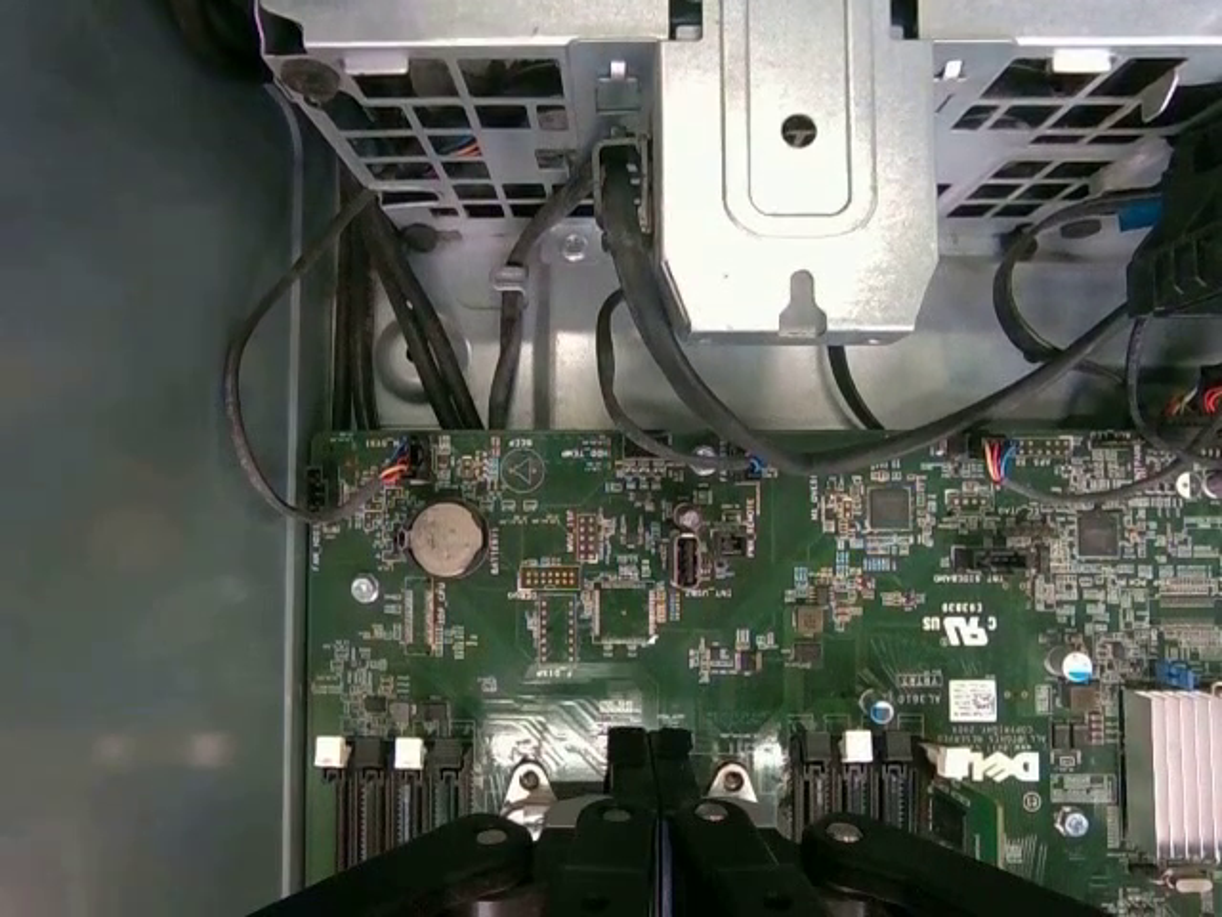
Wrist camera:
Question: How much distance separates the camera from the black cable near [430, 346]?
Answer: Approx. 223 mm

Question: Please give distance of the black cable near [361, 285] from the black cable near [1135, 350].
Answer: Approx. 220 mm

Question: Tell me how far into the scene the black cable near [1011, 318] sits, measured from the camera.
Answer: Approx. 199 mm

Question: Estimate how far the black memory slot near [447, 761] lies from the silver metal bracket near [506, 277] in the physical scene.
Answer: Approx. 136 mm

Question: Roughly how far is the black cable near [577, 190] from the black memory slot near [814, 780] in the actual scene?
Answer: Approx. 167 mm

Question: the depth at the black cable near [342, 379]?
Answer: Approx. 227 mm

